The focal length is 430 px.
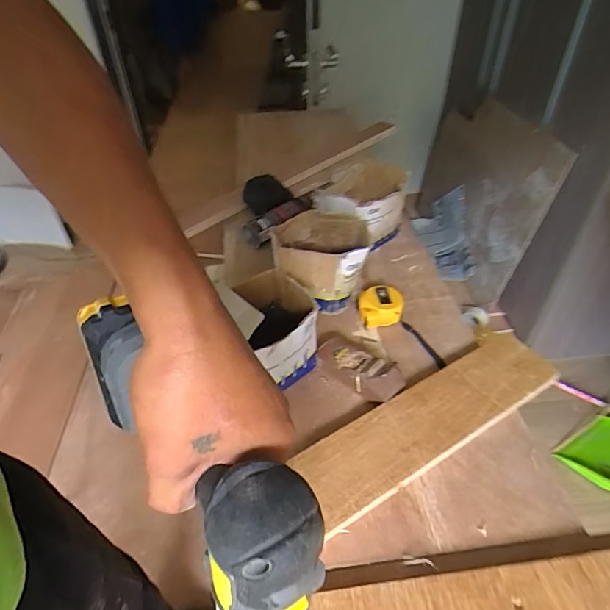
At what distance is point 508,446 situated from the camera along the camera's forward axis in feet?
1.506

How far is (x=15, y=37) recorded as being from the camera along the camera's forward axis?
9.16 inches

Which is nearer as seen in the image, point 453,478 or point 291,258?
point 453,478

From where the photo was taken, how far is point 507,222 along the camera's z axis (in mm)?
1473

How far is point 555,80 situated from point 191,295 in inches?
60.63

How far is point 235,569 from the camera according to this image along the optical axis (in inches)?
6.94

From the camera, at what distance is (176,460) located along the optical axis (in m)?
0.206

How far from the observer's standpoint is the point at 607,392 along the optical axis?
1.528 m

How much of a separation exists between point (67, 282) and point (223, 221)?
64.81 inches

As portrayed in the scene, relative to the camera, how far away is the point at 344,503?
402 millimetres

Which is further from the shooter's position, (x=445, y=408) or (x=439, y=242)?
(x=439, y=242)

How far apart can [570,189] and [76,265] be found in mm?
2119

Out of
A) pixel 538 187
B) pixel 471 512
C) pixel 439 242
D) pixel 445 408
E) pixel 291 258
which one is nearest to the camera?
pixel 471 512

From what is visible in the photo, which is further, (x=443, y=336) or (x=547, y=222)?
(x=547, y=222)

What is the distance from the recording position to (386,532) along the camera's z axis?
1.311 ft

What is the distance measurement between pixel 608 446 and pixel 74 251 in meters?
2.348

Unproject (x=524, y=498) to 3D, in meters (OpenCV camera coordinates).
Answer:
(0.212, 0.187, 0.414)

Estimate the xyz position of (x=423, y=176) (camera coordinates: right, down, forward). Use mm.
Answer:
(623, -673, 2246)

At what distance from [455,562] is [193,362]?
32.4 centimetres

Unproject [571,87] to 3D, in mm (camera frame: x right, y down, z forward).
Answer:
(801, -653, 1287)

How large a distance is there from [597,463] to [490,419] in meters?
1.135

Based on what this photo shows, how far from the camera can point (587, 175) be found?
1202 mm

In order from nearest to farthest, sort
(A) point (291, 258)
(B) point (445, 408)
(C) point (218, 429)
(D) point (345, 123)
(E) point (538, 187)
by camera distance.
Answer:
(C) point (218, 429) → (B) point (445, 408) → (A) point (291, 258) → (D) point (345, 123) → (E) point (538, 187)
